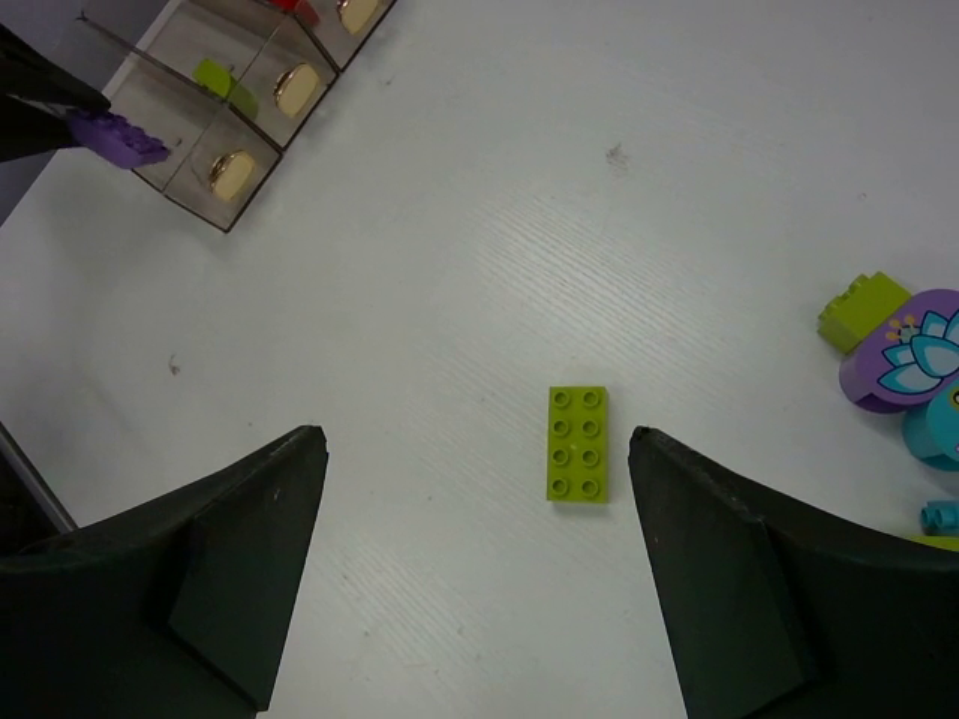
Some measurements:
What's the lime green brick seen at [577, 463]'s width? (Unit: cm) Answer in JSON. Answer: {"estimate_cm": 3.1}
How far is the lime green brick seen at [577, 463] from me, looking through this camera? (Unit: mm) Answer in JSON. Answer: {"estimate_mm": 320}
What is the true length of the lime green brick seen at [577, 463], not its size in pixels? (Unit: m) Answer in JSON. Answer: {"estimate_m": 0.062}
